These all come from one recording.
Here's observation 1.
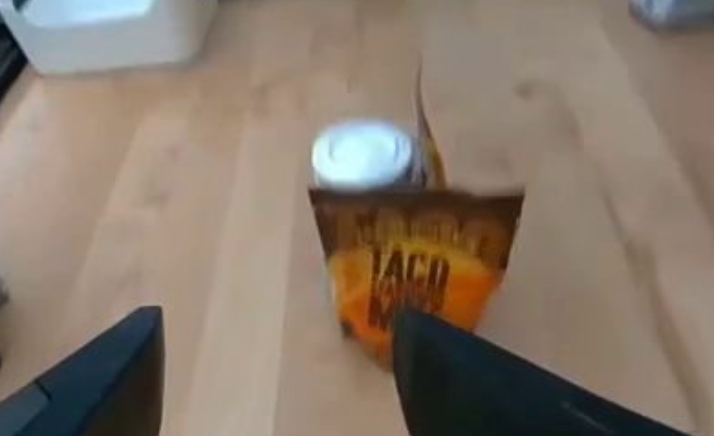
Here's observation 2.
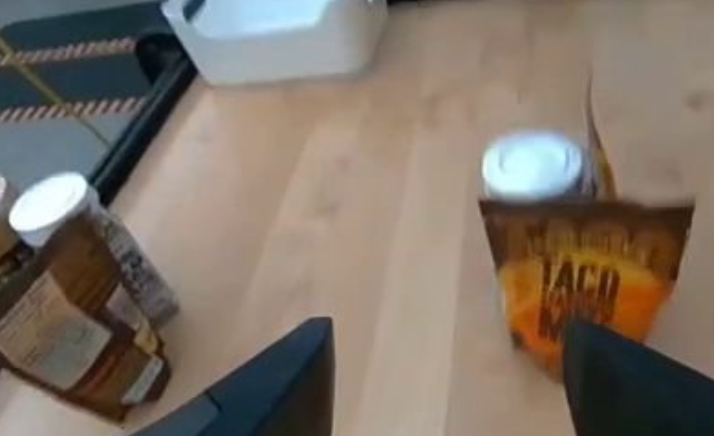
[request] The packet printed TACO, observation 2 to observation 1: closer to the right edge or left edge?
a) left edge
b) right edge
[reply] a)
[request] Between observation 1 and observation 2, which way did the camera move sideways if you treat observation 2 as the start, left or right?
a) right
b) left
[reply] a)
